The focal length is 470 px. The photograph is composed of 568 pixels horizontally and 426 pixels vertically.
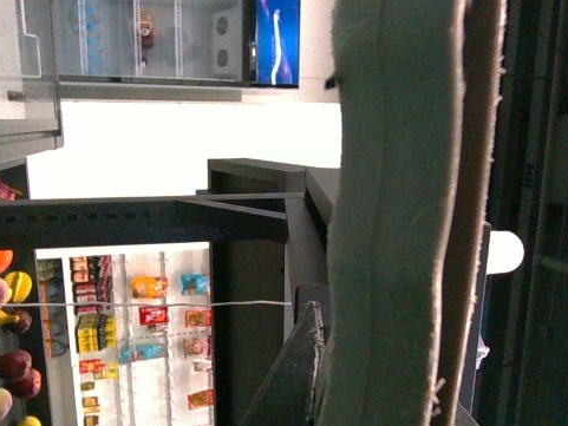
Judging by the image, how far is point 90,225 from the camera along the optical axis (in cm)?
64.9

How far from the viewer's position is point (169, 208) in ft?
2.19

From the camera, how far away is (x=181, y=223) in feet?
2.21

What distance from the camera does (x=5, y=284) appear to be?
3.636ft

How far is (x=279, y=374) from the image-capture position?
76 millimetres

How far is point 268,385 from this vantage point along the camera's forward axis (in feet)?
0.24

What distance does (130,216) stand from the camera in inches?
25.97
